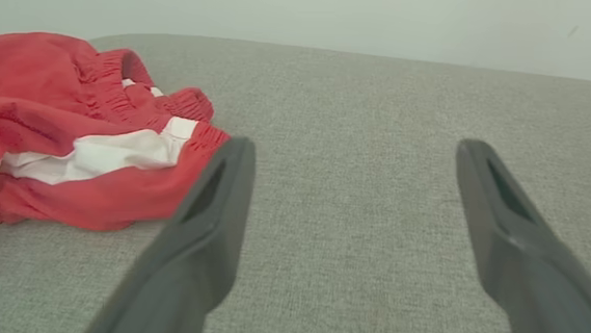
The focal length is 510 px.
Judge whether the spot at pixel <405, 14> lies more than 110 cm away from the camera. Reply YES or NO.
NO
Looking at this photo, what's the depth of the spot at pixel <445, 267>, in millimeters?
about 255 mm
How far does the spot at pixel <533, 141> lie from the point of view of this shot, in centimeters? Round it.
about 35 cm
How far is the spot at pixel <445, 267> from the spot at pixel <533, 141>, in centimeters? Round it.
about 15 cm
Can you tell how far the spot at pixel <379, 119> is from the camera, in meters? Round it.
about 0.37 m
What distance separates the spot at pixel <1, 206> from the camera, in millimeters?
about 272 mm
